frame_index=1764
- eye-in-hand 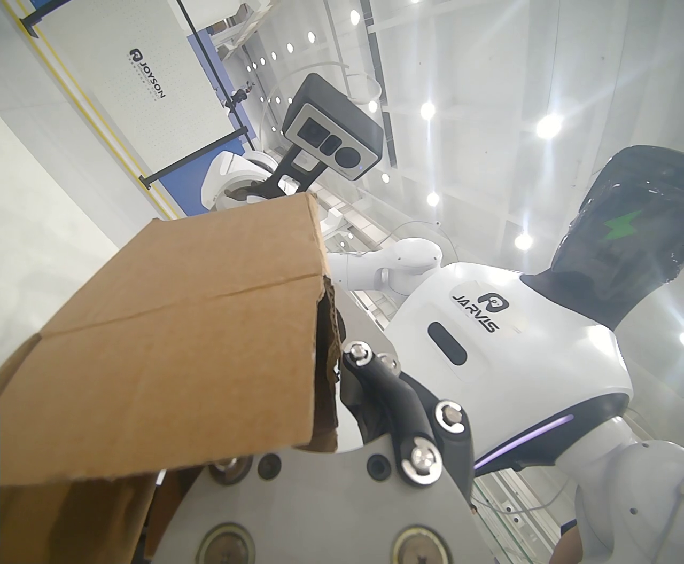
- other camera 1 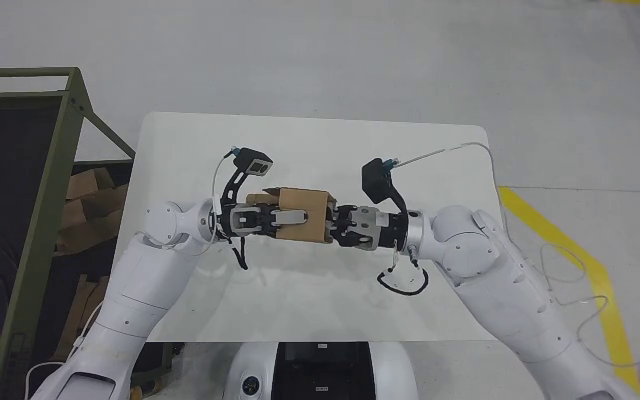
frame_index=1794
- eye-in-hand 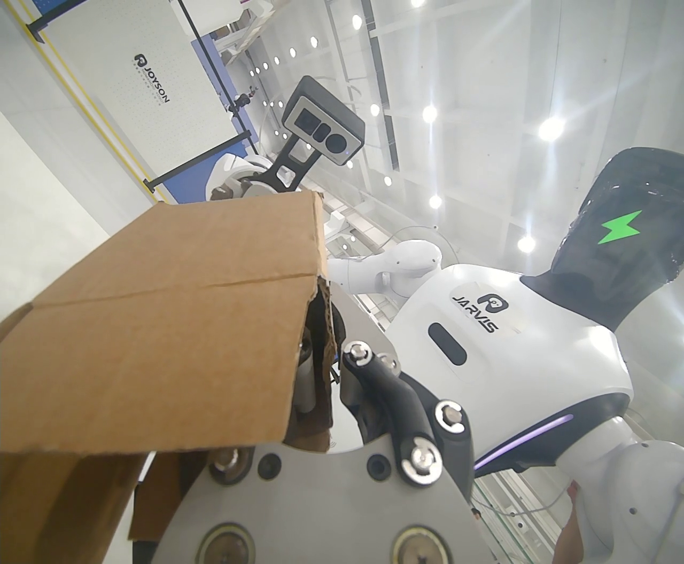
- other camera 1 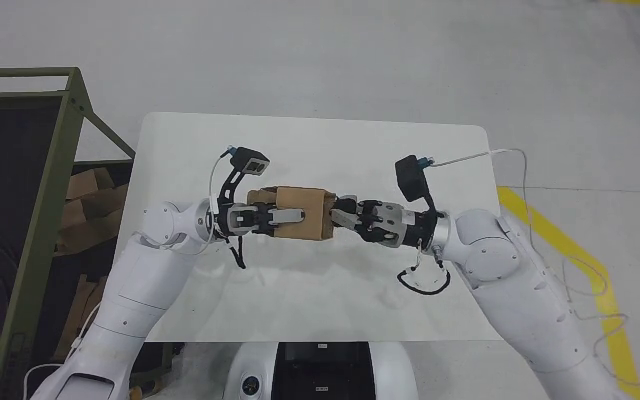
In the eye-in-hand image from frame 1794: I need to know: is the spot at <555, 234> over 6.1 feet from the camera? Yes
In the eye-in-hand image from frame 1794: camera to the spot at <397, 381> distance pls 0.3 feet
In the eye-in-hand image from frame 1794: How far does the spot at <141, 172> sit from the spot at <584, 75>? 16.8 feet
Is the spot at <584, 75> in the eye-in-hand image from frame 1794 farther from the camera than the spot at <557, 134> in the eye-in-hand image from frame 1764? No
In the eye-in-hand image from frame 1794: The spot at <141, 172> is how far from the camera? 8.2 feet
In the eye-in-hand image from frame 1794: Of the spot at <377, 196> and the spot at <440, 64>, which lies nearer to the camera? The spot at <440, 64>
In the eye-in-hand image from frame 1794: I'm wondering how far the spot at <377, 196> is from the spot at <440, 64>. 9.6 feet
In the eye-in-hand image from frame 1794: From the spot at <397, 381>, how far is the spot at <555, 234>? 17.2 feet
